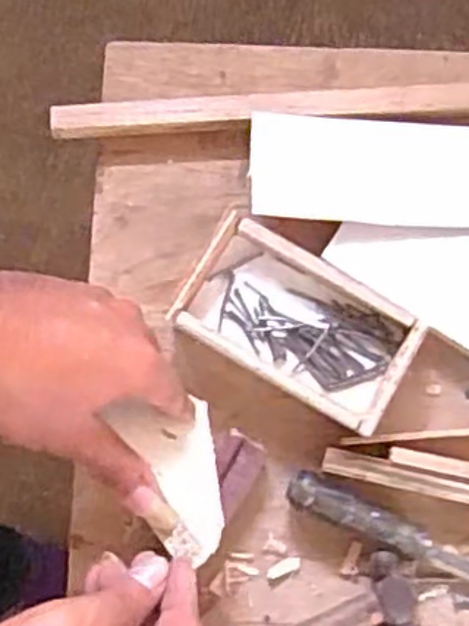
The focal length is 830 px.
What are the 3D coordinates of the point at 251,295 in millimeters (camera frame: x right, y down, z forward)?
(12, -13, 531)

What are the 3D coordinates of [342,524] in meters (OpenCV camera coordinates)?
(0.066, 0.125, 0.514)

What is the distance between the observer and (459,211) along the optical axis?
533 mm

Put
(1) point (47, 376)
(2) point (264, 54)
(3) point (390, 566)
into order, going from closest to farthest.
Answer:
(1) point (47, 376) < (3) point (390, 566) < (2) point (264, 54)

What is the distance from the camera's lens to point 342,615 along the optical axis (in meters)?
0.505

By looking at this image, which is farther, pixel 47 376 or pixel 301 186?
pixel 301 186

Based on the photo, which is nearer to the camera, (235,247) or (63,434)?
(63,434)

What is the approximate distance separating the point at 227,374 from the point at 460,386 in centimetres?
15.1

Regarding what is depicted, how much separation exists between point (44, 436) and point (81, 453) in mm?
20

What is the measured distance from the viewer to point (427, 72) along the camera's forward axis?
0.562 m

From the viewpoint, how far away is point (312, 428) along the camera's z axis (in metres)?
0.536

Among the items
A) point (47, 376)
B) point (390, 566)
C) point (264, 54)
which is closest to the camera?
point (47, 376)

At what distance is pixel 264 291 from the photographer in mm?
532

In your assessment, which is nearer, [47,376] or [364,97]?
[47,376]

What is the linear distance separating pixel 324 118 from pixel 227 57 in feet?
0.292

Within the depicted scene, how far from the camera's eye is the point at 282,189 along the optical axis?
53.1 centimetres

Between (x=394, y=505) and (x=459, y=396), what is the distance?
3.14 inches

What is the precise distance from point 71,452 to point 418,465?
0.701 feet

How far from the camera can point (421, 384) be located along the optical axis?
0.543 metres

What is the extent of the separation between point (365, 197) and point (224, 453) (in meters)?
0.185

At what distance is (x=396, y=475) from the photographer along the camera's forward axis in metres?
0.514

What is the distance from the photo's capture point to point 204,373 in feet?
1.785

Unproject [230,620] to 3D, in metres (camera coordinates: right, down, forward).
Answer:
(0.000, 0.179, 0.519)
